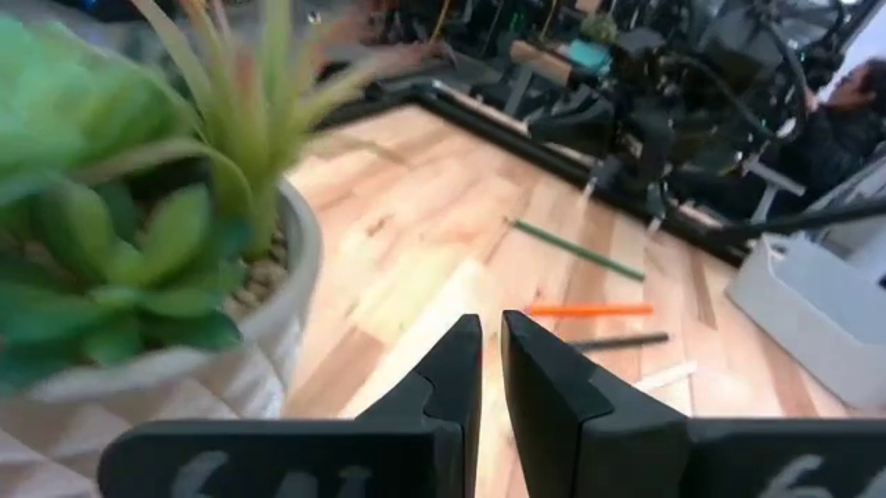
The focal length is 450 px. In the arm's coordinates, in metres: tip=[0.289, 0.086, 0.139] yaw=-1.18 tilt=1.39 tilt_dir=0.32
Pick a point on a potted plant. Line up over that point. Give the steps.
Potted plant: at (155, 289)
Spot straight below the gripper: below the image
Error right in the image ≈ -0.079 m
Error up in the image ≈ 0.002 m
Image right, in the arm's axes = (cos(yaw), sin(yaw)) = (cos(-1.18), sin(-1.18)) = (0.381, -0.925)
Image up, in the arm's axes = (-sin(yaw), cos(yaw)) = (0.925, 0.381)
Move = error right * image right + error up * image up = -0.079 * (0.381, -0.925) + 0.002 * (0.925, 0.381) = (-0.028, 0.074) m
Goal = tip + move = (0.289, 0.086) + (-0.028, 0.074) = (0.261, 0.160) m
Distance to move = sqrt((-0.028)^2 + 0.074^2) = 0.079 m
Lined up to begin with (within 0.02 m)? 0.079 >= 0.02, so no
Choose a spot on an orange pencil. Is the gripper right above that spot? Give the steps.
Orange pencil: at (551, 311)
Spot straight below the gripper: below the image
Error right in the image ≈ 0.136 m
Error up in the image ≈ 0.225 m
Image right, in the arm's axes = (cos(yaw), sin(yaw)) = (cos(-1.18), sin(-1.18)) = (0.381, -0.925)
Image up, in the arm's axes = (-sin(yaw), cos(yaw)) = (0.925, 0.381)
Move = error right * image right + error up * image up = 0.136 * (0.381, -0.925) + 0.225 * (0.925, 0.381) = (0.260, -0.040) m
Goal = tip + move = (0.289, 0.086) + (0.260, -0.040) = (0.549, 0.046) m
Distance to move = sqrt(0.260^2 + (-0.040)^2) = 0.263 m
Lined up (within 0.02 m)? 0.263 >= 0.02, so no
